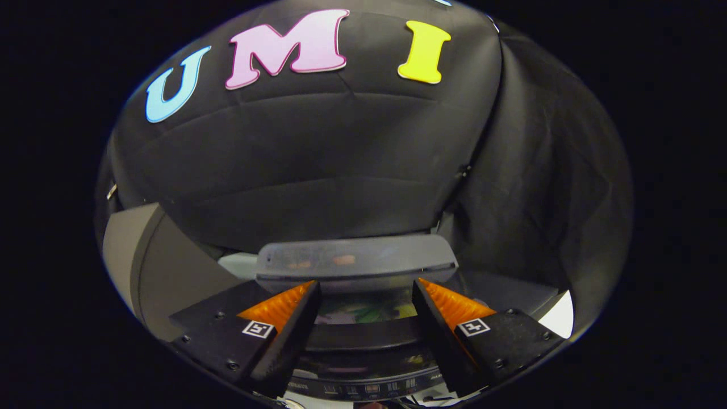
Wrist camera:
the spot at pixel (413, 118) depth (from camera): 0.51 m
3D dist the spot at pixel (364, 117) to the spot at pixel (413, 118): 0.16 m
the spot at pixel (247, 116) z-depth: 0.38 m
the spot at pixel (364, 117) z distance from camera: 0.49 m
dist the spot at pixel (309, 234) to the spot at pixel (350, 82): 0.69 m
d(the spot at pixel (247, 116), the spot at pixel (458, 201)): 0.91 m
